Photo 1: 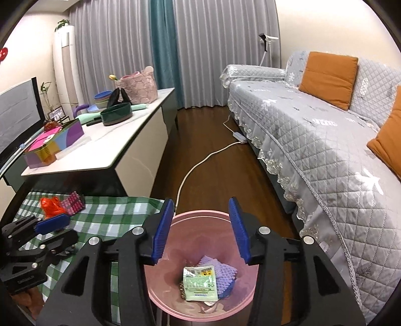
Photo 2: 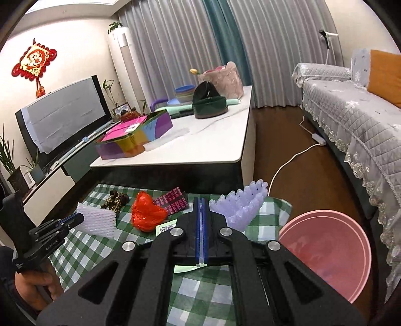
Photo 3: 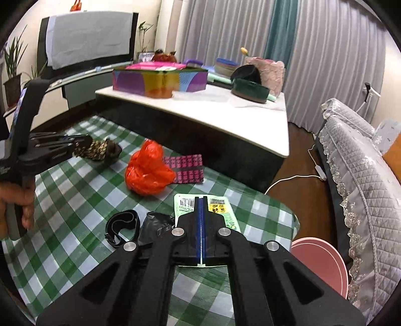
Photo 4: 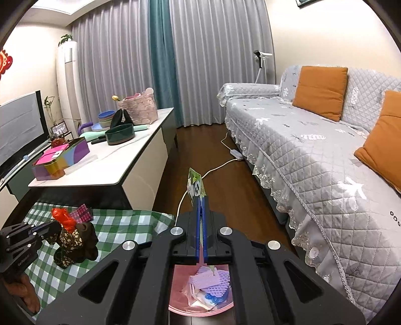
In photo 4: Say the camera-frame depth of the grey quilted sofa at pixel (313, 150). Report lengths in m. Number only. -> 0.377
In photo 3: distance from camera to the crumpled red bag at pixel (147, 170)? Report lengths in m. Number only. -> 0.218
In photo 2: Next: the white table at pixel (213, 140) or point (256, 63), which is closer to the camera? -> white table at pixel (213, 140)
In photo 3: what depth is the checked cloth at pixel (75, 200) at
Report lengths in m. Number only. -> 0.207
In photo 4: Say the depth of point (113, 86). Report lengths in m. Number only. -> 1.773
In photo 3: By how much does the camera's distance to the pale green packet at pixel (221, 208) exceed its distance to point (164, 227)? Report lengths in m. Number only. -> 0.052
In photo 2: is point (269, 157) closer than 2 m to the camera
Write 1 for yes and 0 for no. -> 1
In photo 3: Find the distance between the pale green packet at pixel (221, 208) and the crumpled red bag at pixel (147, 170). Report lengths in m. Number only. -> 0.130
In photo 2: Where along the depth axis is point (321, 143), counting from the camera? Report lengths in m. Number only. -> 0.854
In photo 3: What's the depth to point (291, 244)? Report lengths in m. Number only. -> 0.205
